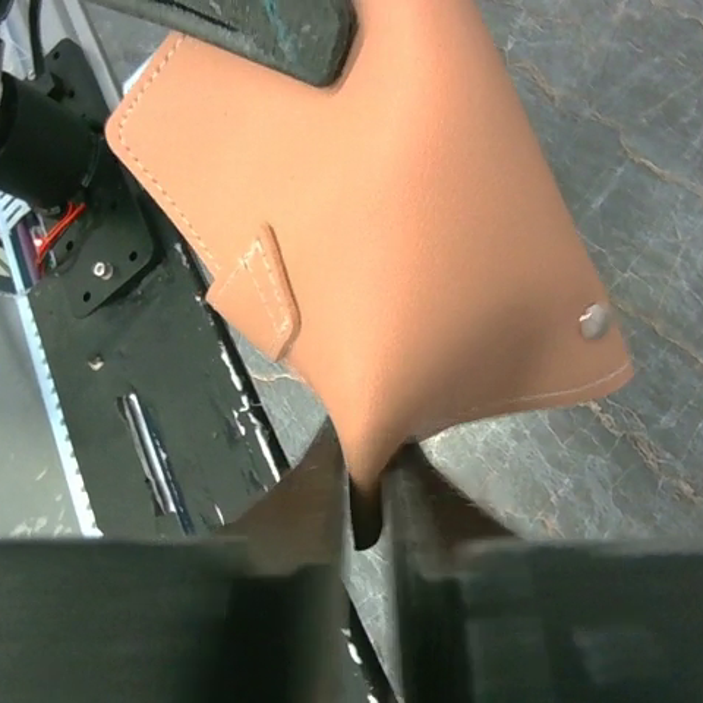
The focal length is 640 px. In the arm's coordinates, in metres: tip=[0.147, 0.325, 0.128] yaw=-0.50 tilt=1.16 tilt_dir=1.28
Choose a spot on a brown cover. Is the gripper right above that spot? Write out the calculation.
Brown cover: at (356, 196)
Where the gripper would land: (498, 455)
Offset right in the picture ≈ 0.020 m (as if seen from straight overhead; perspective puts the point's pixel left of the landing spot)
Offset up in the picture ≈ 0.035 m
Picture right, in the arm's axes = (cos(yaw), sin(yaw)) = (cos(-0.50), sin(-0.50)) = (0.878, -0.479)
Picture up, in the arm's axes = (-sin(yaw), cos(yaw)) = (0.479, 0.878)
Move = offset right * picture right + offset up * picture up = 0.020 * (0.878, -0.479) + 0.035 * (0.479, 0.878) = (0.034, 0.021) m
Goal = tip + move = (0.147, 0.325) + (0.034, 0.021) = (0.181, 0.346) m
Length of the move = sqrt(0.034^2 + 0.021^2) = 0.040 m
Lined up (within 0.02 m)? 0.040 >= 0.02, so no
